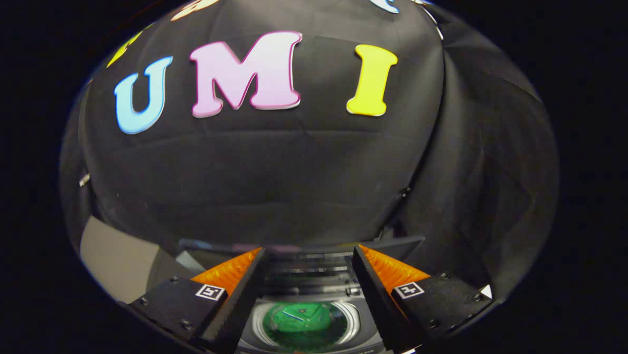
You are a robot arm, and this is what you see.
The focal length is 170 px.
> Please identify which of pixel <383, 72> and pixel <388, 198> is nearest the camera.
pixel <383, 72>
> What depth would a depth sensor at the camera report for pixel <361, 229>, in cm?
about 93.1cm
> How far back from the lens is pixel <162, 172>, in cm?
about 51.6cm
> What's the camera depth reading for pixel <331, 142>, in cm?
about 58.0cm
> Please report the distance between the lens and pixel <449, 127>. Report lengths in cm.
about 49.3cm
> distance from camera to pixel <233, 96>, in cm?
about 42.9cm
